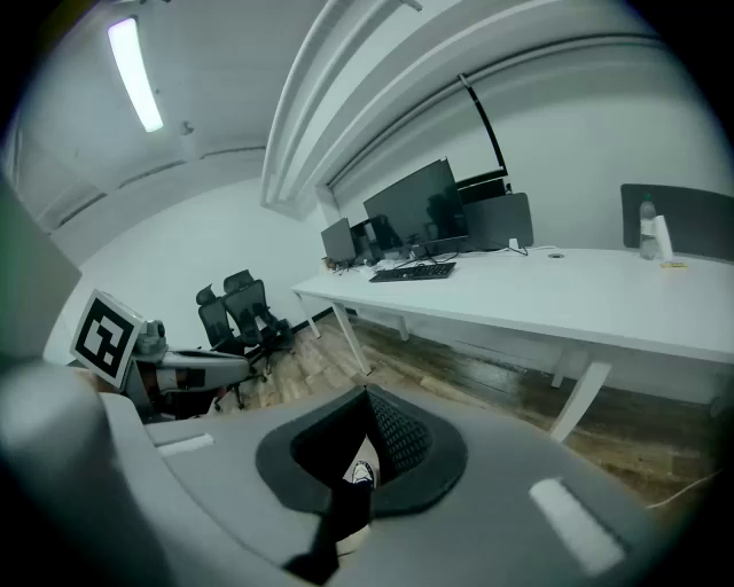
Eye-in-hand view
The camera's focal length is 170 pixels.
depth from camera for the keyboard It's about 77 cm away.
